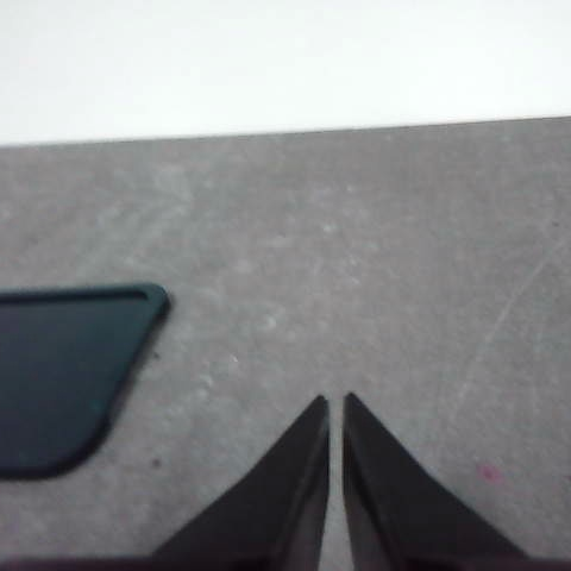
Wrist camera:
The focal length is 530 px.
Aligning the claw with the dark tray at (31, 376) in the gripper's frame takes 18.0 centimeters to the left and 9.6 centimeters down.
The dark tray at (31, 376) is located 26.9 centimeters from the end effector's fingertips.
